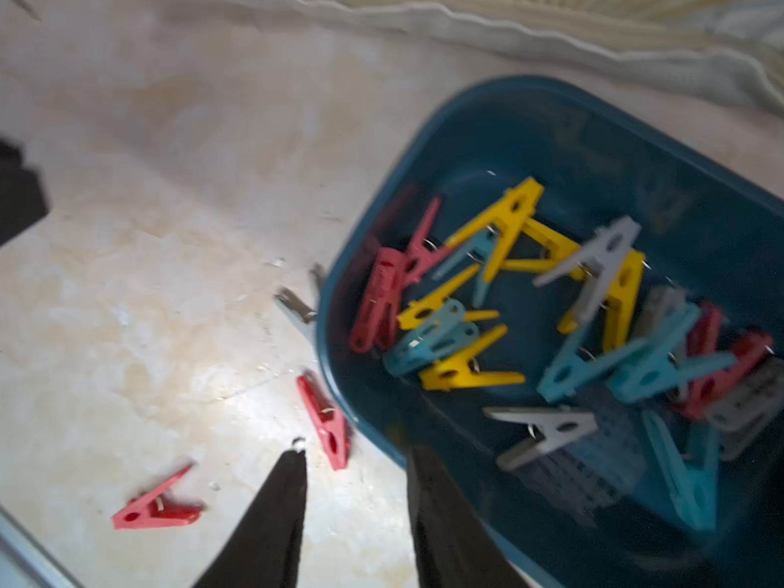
- If the end effector wanted to touch the box at 516,113, how should it shift along each of its own axes? Answer in a sentence.
- For the jaws to reach the box at 516,113, they need to travel 3.1 inches right, 3.4 inches up and 4.6 inches forward.
